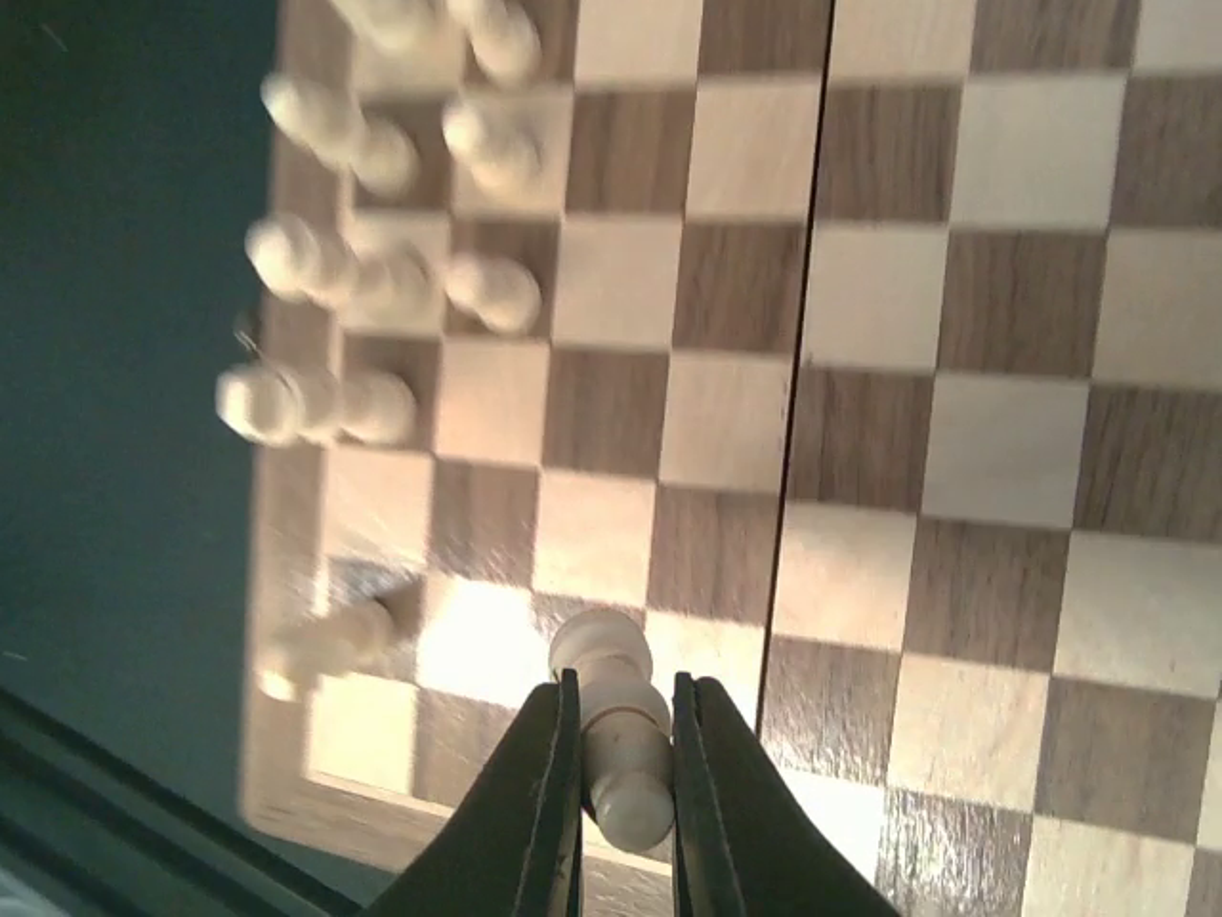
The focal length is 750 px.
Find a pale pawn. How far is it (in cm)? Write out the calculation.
Pixel: (316, 115)
Edge pixels: (320, 160), (355, 103)
Size in pixels = sqrt((355 - 320)**2 + (160 - 103)**2) = 67 px
Actual size ~ 1.5 cm
Distance from the camera = focal length * actual size / size in pixels = 750 * 1.5 / 67 = 16.8 cm
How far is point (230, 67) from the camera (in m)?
0.234
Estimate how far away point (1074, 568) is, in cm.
15.3
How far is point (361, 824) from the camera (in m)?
0.205
